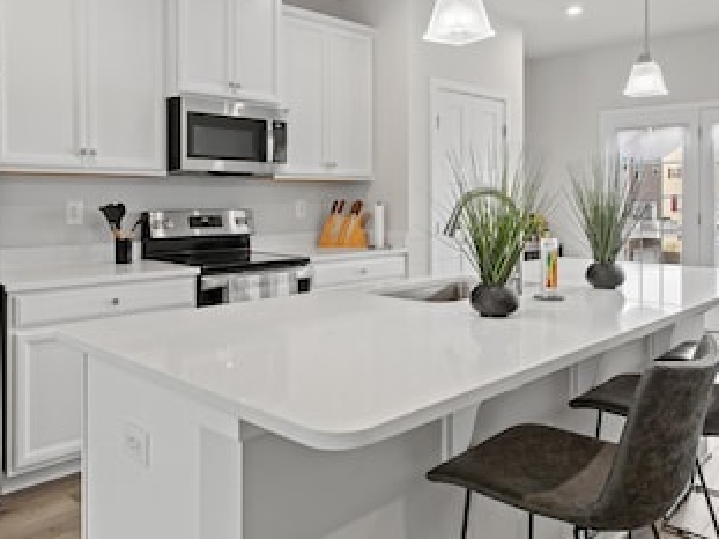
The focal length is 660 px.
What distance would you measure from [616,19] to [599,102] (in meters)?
1.16

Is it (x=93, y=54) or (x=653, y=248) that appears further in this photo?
(x=653, y=248)

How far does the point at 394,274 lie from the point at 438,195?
71 cm

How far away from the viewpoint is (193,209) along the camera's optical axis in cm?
391

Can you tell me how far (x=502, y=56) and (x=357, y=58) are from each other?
56.5 inches

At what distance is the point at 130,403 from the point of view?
1.50 meters

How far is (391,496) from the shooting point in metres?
1.63

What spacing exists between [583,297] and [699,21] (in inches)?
169

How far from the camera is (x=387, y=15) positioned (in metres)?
4.49

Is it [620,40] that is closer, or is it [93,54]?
[93,54]

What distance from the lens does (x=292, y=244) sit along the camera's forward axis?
14.9 feet

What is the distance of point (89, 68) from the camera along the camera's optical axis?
3.10m

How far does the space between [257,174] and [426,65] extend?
60.5 inches

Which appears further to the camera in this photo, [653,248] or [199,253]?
[653,248]

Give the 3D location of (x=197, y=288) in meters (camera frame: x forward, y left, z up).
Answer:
(3.23, 0.80, -0.08)

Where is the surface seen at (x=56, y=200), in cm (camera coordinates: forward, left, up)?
(334, 159, 37)

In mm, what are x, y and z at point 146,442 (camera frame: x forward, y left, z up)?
(1454, 466, -369)

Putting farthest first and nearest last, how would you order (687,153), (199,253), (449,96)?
(687,153), (449,96), (199,253)

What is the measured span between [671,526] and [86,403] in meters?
2.20

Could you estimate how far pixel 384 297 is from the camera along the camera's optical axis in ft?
7.78

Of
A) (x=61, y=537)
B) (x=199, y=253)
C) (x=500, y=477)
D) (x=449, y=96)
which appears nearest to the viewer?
(x=500, y=477)

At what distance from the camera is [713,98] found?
19.0 feet

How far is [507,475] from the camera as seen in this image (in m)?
1.55
